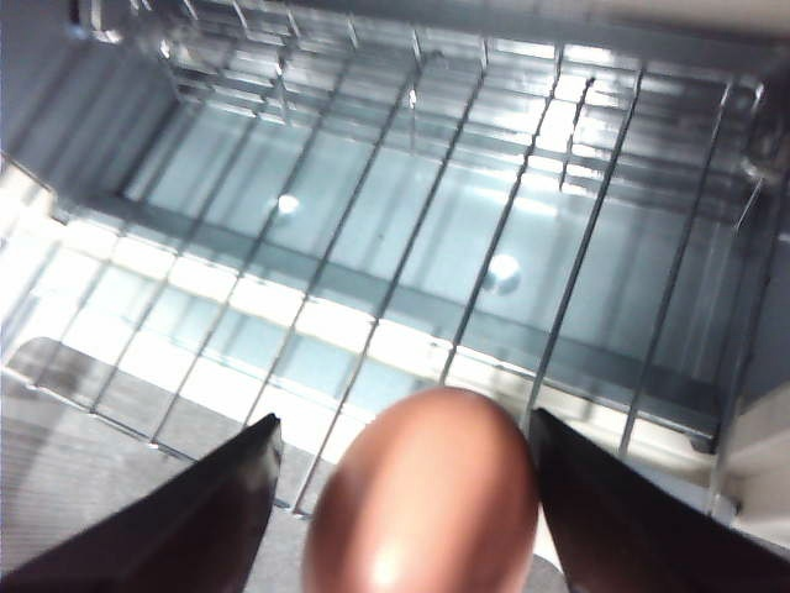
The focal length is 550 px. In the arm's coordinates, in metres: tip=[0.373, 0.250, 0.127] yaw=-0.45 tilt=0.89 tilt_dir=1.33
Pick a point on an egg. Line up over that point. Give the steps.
Egg: pixel (421, 494)
Going straight down, the gripper lands at: (409, 428)
Gap right in the picture: about 0.007 m
Gap up in the picture: about -0.018 m
Picture right, in the arm's axes = (cos(yaw), sin(yaw)) = (cos(-0.45), sin(-0.45)) = (0.900, -0.435)
Picture up, in the arm's axes = (-sin(yaw), cos(yaw)) = (0.435, 0.900)
Move = gap right * picture right + gap up * picture up = 0.007 * (0.900, -0.435) + (-0.018) * (0.435, 0.900) = (-0.002, -0.019) m
Target = tip + move = (0.373, 0.250) + (-0.002, -0.019) = (0.371, 0.231) m
Length of the move = sqrt((-0.002)^2 + (-0.019)^2) = 0.019 m
Lined up before moving (within 0.02 m)? 0.019 < 0.02, so yes
